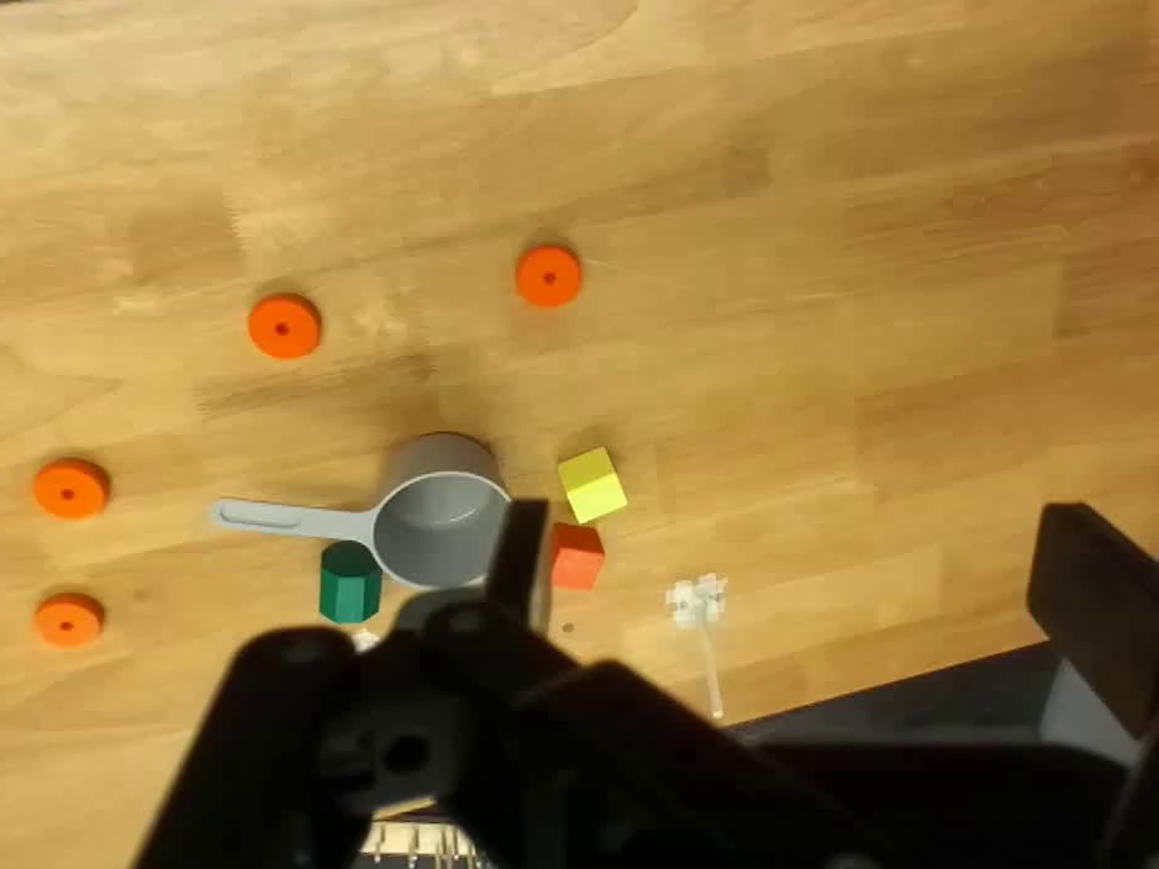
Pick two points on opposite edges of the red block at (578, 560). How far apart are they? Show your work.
Real size ≈ 4.2 cm
Opposite edges: (578, 526), (578, 589)
Apparent size = 589 - 526 = 63 px
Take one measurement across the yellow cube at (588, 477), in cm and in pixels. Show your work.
Real size ≈ 4.0 cm
Opposite edges: (580, 456), (603, 514)
Apparent size = √((603 - 580)² + (514 - 456)²) = 62 px
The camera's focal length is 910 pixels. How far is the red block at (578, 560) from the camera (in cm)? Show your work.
Distance from the camera = focal length × real size / apparent size = 910 × 4.2 / 63 = 60.7 cm
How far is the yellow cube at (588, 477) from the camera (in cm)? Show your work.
Distance from the camera = focal length × real size / apparent size = 910 × 4.0 / 62 = 58.7 cm
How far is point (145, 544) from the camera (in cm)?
55.1
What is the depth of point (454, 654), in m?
0.108
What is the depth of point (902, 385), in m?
0.630
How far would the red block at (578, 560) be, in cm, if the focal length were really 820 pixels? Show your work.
Distance from the camera = focal length × real size / apparent size = 820 × 4.2 / 63 = 54.7 cm
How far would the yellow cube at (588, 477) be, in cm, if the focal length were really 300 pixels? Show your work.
Distance from the camera = focal length × real size / apparent size = 300 × 4.0 / 62 = 19.4 cm
